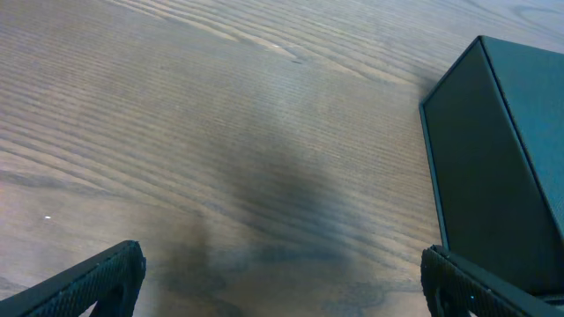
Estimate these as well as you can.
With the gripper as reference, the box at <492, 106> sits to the right.
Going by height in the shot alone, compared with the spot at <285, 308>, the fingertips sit higher.
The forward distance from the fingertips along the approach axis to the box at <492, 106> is 11.2 cm.
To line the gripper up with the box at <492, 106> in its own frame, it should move 13.7 cm to the right and 2.1 cm up.
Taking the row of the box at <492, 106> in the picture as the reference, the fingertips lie below it.
